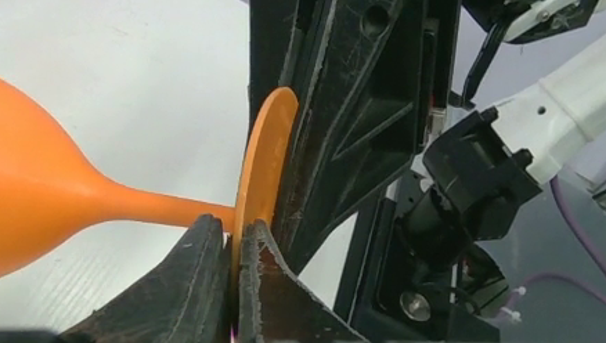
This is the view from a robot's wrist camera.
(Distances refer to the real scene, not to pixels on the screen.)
Input: What is the distance between point [183, 150] and point [136, 57], measured point to point?
Output: ~13 centimetres
Input: Is it more than 30 centimetres from the camera to point [383, 206]? Return a boolean.
Output: true
Input: Depth of point [136, 57] from the viewer?
Output: Its depth is about 60 centimetres.
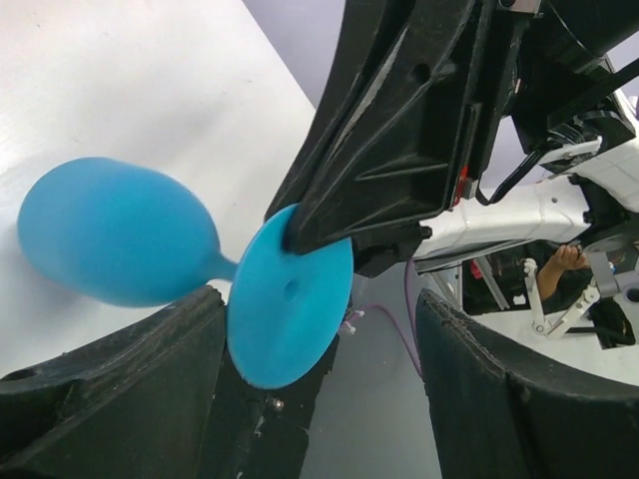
Input: What is the distance between point [622, 259] and point [587, 260], measured point to point?
Output: ~5 centimetres
Input: Is it more than 40 centimetres from the camera to point [19, 85]? Return a boolean.
Output: false
Input: Depth of point [622, 259] from the viewer?
Output: Its depth is about 75 centimetres.
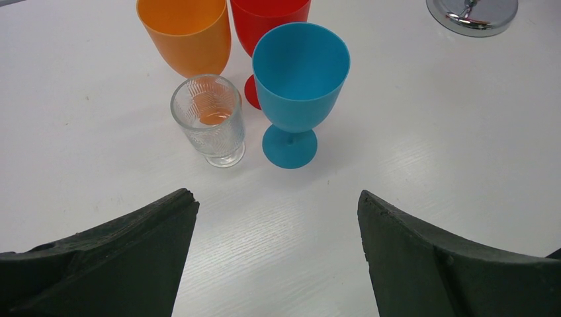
Input: What is the distance between point [146, 235] and point [87, 40], measured point to point?
Output: ~50 centimetres
Input: Is it more than 110 centimetres from the camera to point [87, 40]? Return a boolean.
Output: false
Input: Depth of point [76, 206] from the viewer?
Output: Its depth is about 35 centimetres.
